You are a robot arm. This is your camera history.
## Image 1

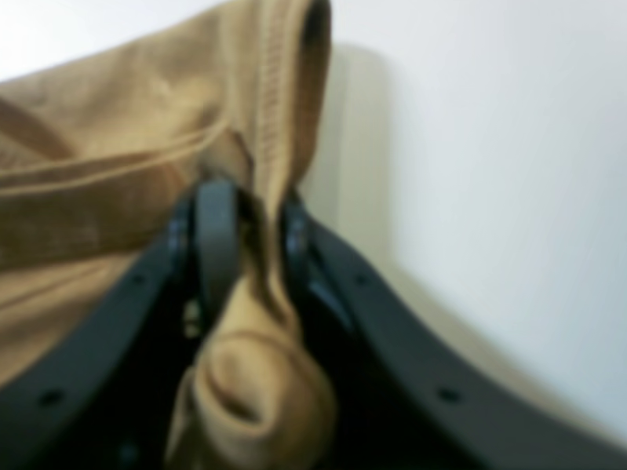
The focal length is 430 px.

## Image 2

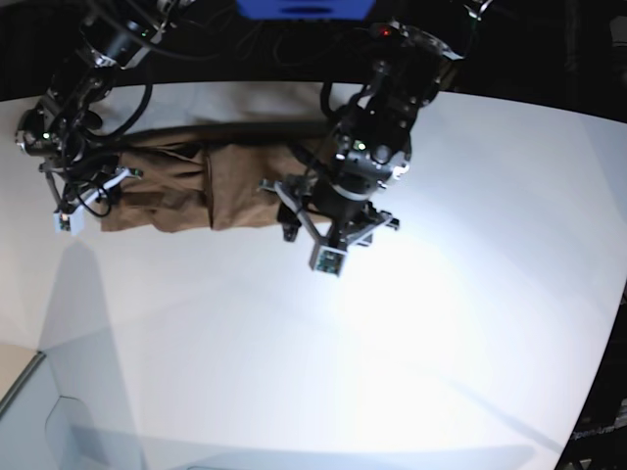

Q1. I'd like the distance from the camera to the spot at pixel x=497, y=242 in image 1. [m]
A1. 0.119 m.

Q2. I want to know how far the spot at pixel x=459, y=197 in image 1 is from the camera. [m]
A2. 0.118 m.

